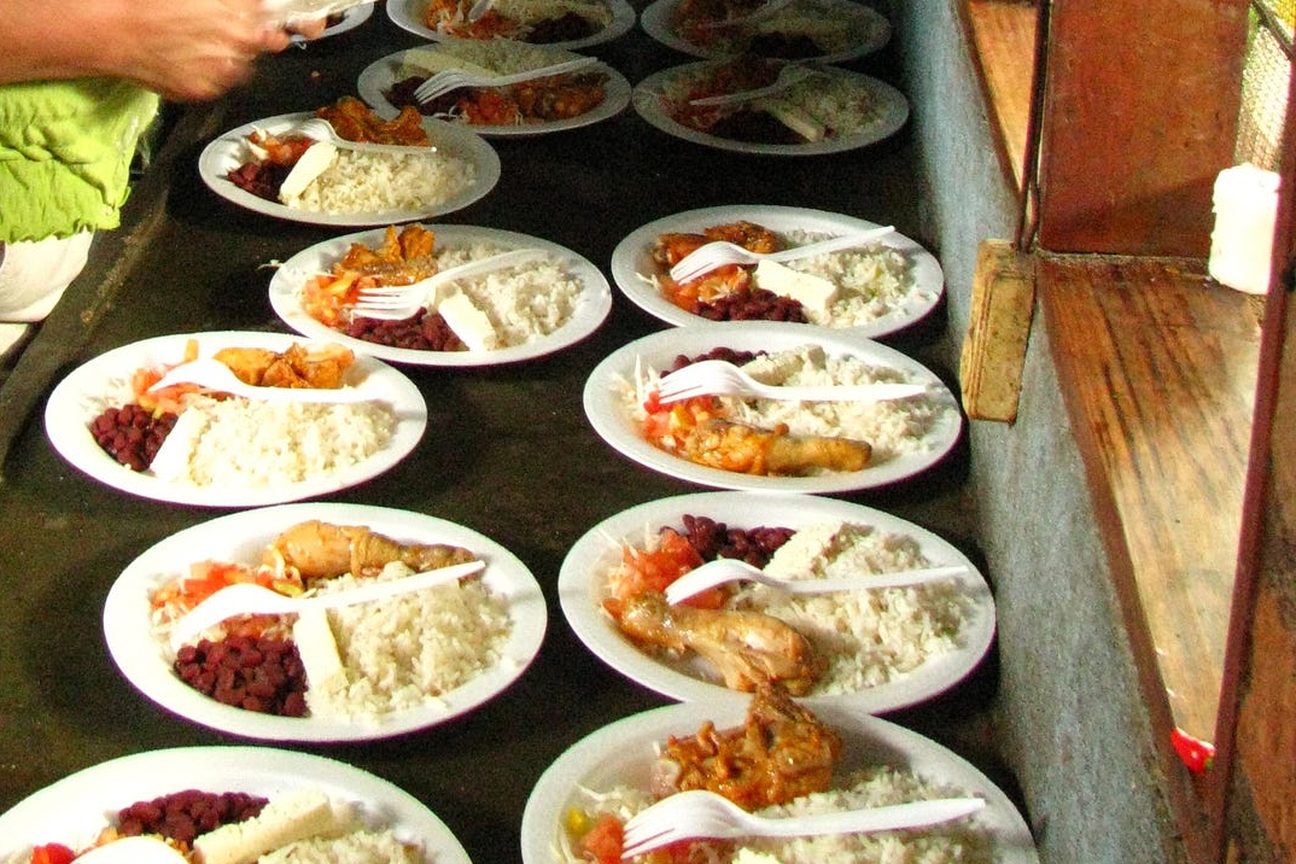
the white cheese slice @ 267,830 z-depth: 4 ft
larger physical object the white plate @ 249,548 or the fried chicken piece @ 355,552: the white plate
the fried chicken piece @ 355,552 z distance from camera: 5 ft
